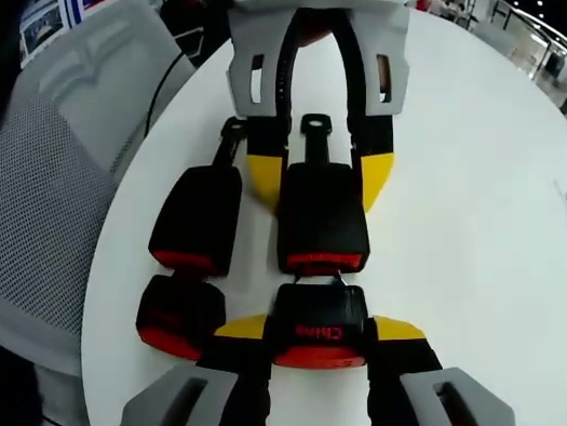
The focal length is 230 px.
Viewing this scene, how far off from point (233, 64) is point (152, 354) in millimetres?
193

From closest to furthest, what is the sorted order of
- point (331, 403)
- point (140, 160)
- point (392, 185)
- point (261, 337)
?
point (261, 337) < point (331, 403) < point (392, 185) < point (140, 160)

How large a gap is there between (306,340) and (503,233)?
8.30 inches

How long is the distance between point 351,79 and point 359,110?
0.77 inches

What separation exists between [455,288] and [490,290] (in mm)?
42

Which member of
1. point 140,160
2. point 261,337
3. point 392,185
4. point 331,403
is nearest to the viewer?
point 261,337

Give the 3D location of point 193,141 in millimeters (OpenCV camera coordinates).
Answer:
(-96, -74, 221)

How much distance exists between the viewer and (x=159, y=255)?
128 mm

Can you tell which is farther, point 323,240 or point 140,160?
point 140,160

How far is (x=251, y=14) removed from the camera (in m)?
0.078

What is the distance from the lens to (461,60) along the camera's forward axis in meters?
0.358

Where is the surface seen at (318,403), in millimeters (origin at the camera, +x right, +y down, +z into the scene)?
(17, 120, 106)

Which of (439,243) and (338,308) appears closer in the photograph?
(338,308)

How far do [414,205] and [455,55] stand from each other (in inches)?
22.42

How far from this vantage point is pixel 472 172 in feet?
0.597

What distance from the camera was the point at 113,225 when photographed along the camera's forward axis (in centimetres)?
17.8

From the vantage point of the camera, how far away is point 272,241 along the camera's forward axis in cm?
16.2

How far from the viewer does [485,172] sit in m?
0.181

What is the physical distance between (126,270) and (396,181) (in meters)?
0.245

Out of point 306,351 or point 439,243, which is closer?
point 306,351

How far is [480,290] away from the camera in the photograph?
0.412 ft

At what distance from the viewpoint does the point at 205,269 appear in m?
0.132

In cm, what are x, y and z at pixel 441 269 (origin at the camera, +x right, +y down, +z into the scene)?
(11.7, 4.4, 13.9)
